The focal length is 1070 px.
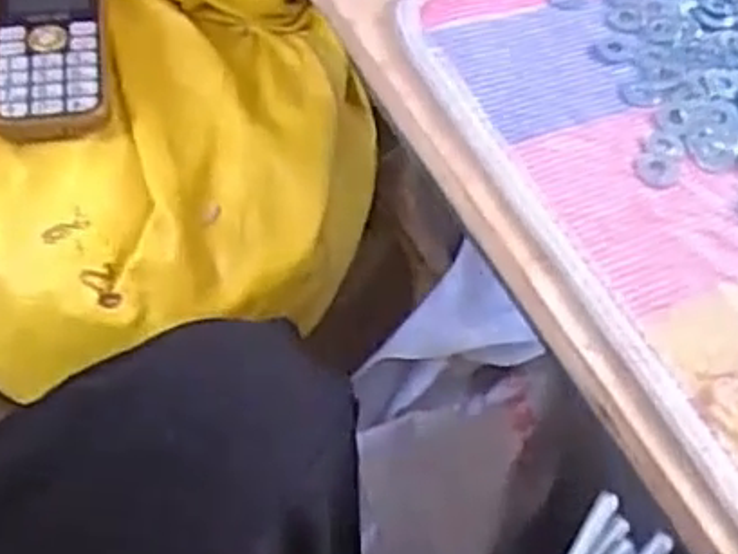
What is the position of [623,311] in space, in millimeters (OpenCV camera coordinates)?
(101, 13, 413)

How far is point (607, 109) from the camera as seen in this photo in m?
0.486

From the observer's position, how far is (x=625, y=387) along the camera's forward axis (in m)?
0.402

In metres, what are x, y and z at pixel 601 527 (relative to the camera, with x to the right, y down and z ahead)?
(0.074, 0.077, 0.336)

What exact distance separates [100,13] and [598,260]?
0.304 metres

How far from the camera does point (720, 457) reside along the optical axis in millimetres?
376

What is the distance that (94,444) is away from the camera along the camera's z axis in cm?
43.4

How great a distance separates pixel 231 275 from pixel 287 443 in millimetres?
140

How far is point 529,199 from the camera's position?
1.474 ft

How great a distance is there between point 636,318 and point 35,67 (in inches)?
12.89

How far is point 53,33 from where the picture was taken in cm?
55.7

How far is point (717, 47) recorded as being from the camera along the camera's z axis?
0.517 meters

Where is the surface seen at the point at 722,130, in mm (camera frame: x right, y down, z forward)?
(166, -68, 479)

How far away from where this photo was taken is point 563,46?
0.513 metres

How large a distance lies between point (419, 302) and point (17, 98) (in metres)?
0.251

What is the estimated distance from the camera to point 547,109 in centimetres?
48.3
